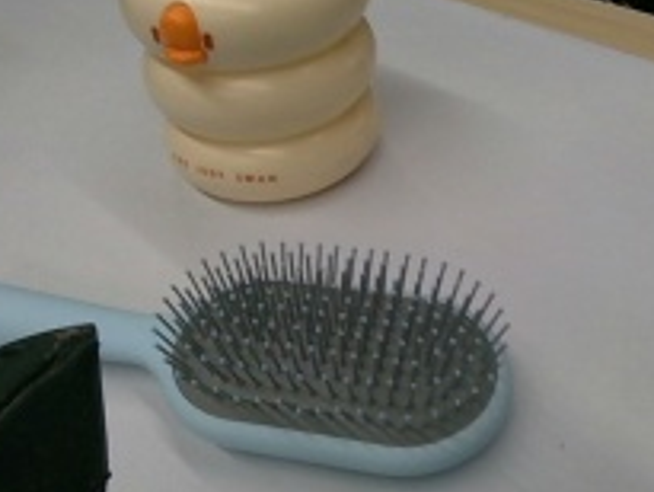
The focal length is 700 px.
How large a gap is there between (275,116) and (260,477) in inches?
5.62

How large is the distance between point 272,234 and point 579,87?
7.46 inches

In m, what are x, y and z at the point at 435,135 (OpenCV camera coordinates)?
(0.055, -0.055, 0.352)

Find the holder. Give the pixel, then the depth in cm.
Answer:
[250, 52], 26.7 cm

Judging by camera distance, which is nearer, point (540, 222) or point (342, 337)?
point (342, 337)

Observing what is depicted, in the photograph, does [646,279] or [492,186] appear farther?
[492,186]

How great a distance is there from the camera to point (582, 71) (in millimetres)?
385

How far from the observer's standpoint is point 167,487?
0.223 metres

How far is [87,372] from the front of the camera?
0.273 ft

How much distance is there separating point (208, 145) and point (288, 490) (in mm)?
154

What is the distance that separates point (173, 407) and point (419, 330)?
0.283 feet

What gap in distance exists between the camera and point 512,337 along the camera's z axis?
252mm

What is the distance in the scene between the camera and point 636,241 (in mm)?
282

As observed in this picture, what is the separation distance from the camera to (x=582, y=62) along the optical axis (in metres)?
0.392

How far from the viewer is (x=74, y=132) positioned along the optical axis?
389 mm

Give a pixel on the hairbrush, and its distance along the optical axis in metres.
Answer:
(320, 359), 0.216 metres

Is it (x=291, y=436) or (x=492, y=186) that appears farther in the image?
(x=492, y=186)

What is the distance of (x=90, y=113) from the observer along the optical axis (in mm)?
402

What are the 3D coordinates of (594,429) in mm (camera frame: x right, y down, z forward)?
(88, 60, 219)
